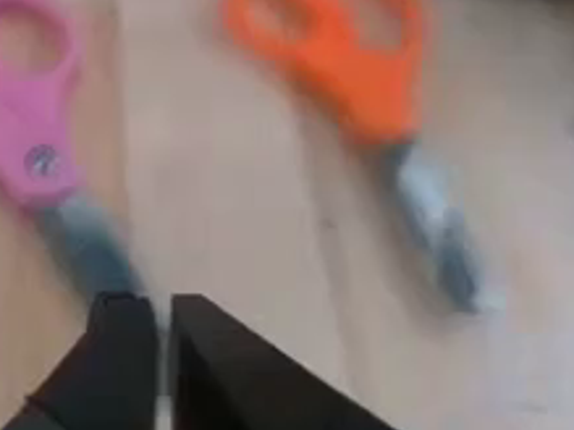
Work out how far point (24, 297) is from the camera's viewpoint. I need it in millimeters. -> It's roughly 163 mm from the lens.
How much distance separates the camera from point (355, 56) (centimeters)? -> 22.9 cm from the camera.
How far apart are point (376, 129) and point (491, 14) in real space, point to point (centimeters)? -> Best guess: 7.8 cm.
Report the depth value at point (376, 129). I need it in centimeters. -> That's 21.5 cm.
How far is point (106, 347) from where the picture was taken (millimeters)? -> I'd say 86 mm.
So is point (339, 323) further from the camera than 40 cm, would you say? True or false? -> false
